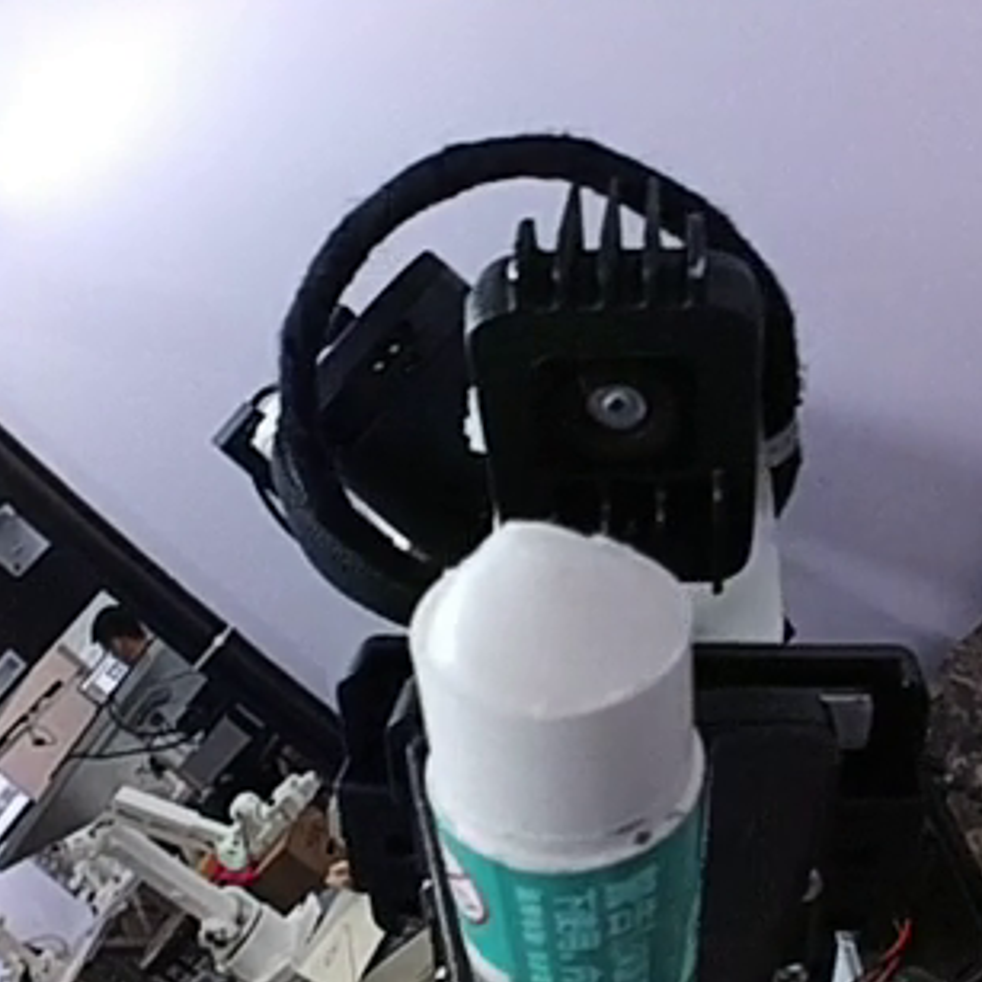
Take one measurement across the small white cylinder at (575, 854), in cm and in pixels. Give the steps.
Physical size ≈ 2.1 cm
Endpoints: (449, 867), (701, 843)
Apparent size = sqrt((701 - 449)^2 + (867 - 843)^2) = 253 px
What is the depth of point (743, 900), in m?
0.157
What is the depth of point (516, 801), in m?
0.080
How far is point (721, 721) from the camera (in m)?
0.165
